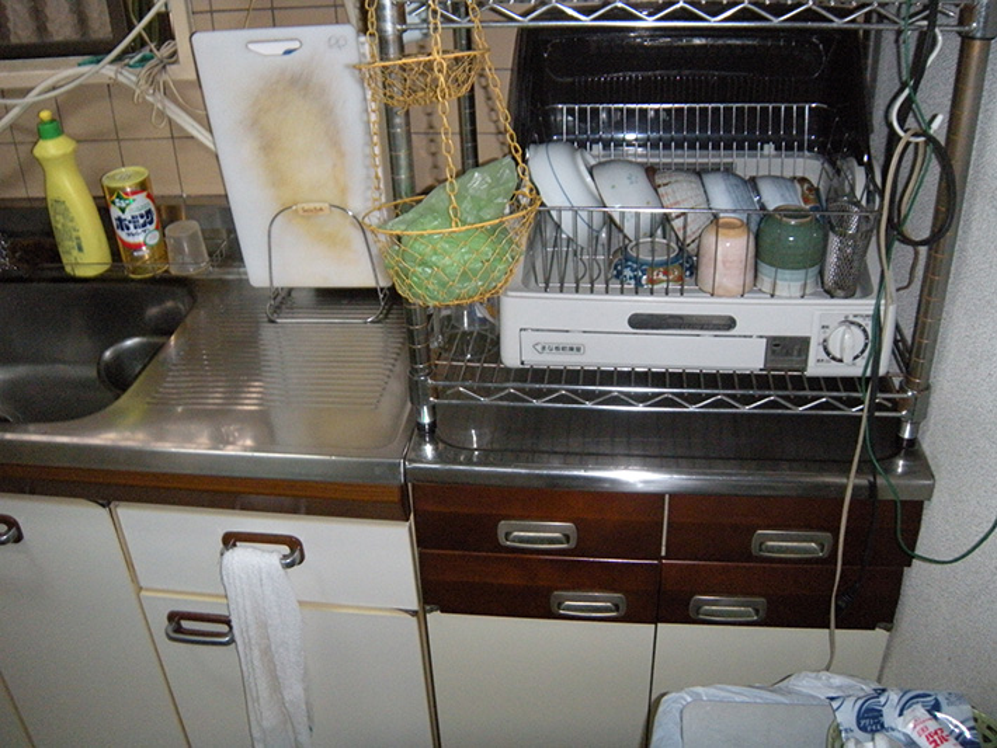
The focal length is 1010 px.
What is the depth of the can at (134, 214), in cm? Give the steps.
Edge pixels: (122, 167), (149, 277)
True size ≈ 18.2 cm
Apparent size = sqrt((149 - 122)^2 + (277 - 167)^2) = 113 px
Distance from the camera = focal length * true size / apparent size = 1010 * 18.2 / 113 = 162.7 cm
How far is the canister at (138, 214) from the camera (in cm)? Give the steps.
Edge pixels: (122, 167), (149, 277)
True size ≈ 18.2 cm
Apparent size = sqrt((149 - 122)^2 + (277 - 167)^2) = 113 px
Distance from the camera = focal length * true size / apparent size = 1010 * 18.2 / 113 = 162.7 cm
